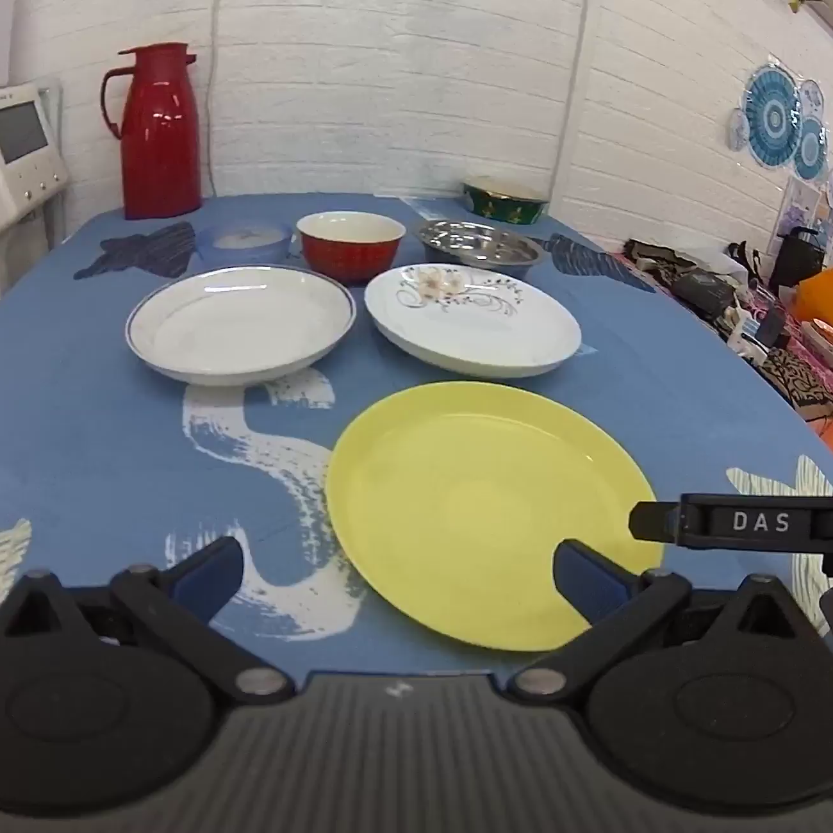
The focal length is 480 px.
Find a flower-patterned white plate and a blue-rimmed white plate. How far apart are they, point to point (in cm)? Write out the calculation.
Flower-patterned white plate: at (472, 318), depth ≈ 42.3 cm
Blue-rimmed white plate: at (241, 324), depth ≈ 36.2 cm
Gap across the image ≈ 19.2 cm
Depth gap = 42.3 - 36.2 = 6.1 cm
Straight-line distance = √(gap across the image² + depth gap²) = √(19.2² + 6.1²) = 20.1 cm
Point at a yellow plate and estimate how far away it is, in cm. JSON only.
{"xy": [478, 507], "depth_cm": 25.5}
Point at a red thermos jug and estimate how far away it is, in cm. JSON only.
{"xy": [158, 132], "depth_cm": 55.6}
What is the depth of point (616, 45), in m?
0.673
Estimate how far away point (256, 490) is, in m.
0.248
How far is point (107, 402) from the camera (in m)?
0.284
